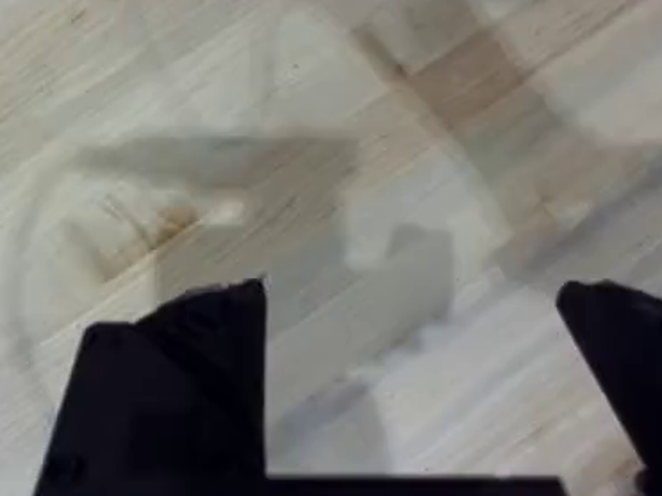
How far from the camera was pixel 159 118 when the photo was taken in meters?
0.404

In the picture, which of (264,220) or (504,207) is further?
(504,207)

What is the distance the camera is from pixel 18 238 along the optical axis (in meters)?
0.390

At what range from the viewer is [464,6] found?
1.444ft

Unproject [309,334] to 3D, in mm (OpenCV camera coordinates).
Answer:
(-15, 57, 428)

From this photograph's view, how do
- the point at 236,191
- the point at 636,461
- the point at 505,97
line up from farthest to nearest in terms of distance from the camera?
1. the point at 636,461
2. the point at 505,97
3. the point at 236,191

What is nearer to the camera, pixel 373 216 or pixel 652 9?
pixel 373 216

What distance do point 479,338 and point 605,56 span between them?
209 mm

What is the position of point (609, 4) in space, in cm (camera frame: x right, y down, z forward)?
(18.6, -16.4, 46.0)

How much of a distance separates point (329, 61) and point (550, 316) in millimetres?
228

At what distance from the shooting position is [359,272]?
1.421 feet

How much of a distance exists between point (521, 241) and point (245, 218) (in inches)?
7.39

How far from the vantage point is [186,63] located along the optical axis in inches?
15.98

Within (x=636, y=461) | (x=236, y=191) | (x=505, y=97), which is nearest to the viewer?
(x=236, y=191)

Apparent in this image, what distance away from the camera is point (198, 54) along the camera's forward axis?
40.7 centimetres

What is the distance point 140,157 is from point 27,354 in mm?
143

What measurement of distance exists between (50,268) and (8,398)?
0.284 feet

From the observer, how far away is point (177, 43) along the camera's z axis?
0.404m

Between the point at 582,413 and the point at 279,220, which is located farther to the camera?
the point at 582,413

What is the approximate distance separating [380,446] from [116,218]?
230 mm

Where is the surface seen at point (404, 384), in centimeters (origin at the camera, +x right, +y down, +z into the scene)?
(4.8, 9.1, 44.2)

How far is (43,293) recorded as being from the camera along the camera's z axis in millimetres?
394

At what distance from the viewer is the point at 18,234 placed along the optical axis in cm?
38.9
